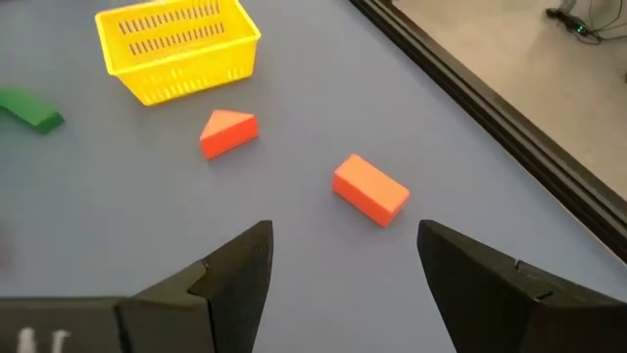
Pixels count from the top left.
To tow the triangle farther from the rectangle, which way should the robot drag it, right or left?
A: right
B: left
B
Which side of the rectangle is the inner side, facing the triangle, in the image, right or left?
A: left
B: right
A
